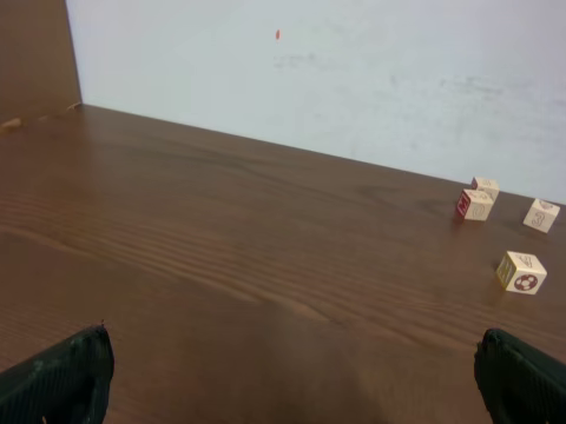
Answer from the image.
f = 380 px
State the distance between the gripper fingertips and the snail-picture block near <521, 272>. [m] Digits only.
0.356
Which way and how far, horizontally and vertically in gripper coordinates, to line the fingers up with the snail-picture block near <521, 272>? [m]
0.222 to the right / 0.144 down
